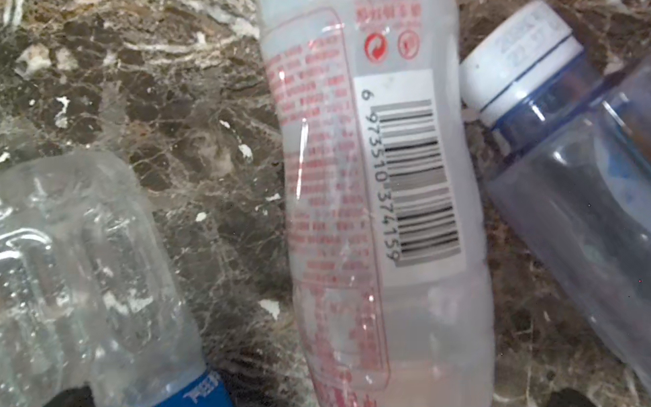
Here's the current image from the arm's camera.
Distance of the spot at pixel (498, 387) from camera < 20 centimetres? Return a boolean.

True

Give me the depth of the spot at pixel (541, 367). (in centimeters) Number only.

15.5

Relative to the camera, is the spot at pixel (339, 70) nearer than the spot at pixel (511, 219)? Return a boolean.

True

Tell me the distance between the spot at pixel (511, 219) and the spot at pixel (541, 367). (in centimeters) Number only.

5.8

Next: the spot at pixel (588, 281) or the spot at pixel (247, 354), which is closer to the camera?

spot at pixel (588, 281)

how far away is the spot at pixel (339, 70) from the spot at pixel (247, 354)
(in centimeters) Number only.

10.8

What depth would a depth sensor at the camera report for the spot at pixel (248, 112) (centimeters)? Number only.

16.9

